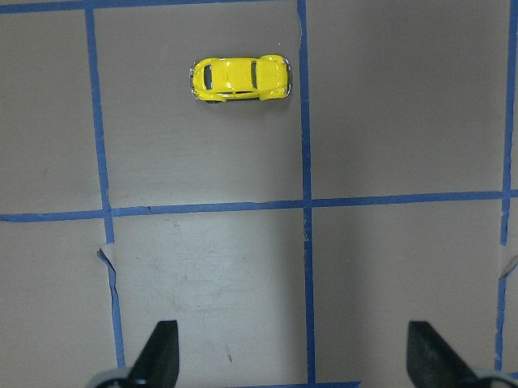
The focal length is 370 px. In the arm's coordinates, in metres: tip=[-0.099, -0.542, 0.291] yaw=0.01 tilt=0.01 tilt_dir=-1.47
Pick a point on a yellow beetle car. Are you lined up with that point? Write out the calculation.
Yellow beetle car: pixel (220, 80)
Spot straight below the gripper: (271, 214)
Error right in the picture ≈ -0.054 m
Error up in the picture ≈ 0.154 m
Picture right, in the arm's axes = (cos(yaw), sin(yaw)) = (cos(0.01), sin(0.01)) = (1.000, 0.010)
Picture up, in the arm's axes = (-sin(yaw), cos(yaw)) = (-0.010, 1.000)
Move = error right × picture right + error up × picture up = -0.054 × (1.000, 0.010) + 0.154 × (-0.010, 1.000) = (-0.056, 0.153) m
Goal = tip + move = (-0.099, -0.542) + (-0.056, 0.153) = (-0.155, -0.389) m
Length of the move = √((-0.056)² + 0.153²) = 0.163 m
Lined up (within 0.02 m)? 0.163 ≥ 0.02, so no
